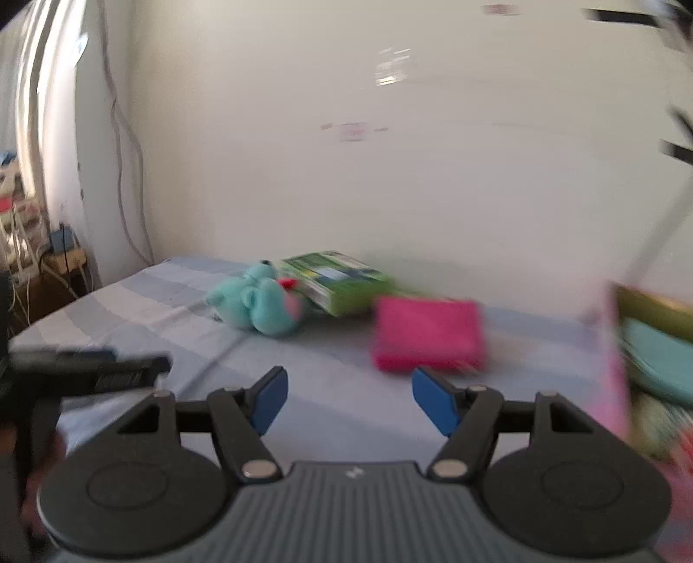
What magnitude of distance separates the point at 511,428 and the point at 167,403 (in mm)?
99

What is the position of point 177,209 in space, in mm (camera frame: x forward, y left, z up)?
(572, 362, 187)

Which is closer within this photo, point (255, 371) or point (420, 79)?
point (255, 371)

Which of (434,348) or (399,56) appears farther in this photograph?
(399,56)

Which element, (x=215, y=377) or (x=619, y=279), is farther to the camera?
(x=619, y=279)

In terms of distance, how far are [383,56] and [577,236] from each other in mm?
325

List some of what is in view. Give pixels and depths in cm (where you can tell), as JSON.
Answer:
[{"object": "plush toy", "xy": [260, 303], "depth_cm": 30.5}, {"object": "pink pouch", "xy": [427, 340], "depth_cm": 27.0}, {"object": "green box", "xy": [342, 282], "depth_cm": 32.1}, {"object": "pink tin", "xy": [617, 368]}, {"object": "pale teal case", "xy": [658, 360]}]

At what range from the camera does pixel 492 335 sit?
0.330 metres

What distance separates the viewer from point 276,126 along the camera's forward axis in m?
0.418

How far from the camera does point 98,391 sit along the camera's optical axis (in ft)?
0.465

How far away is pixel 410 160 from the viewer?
1.206 ft

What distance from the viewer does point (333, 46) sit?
335mm

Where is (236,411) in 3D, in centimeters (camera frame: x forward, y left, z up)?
(8.0, 3.2, -3.0)

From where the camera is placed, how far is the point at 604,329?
0.992 ft

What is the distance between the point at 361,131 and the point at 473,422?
39.1 centimetres

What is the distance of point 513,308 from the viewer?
38.5 cm

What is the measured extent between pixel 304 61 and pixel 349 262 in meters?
0.297

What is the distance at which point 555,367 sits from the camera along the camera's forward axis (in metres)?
0.271
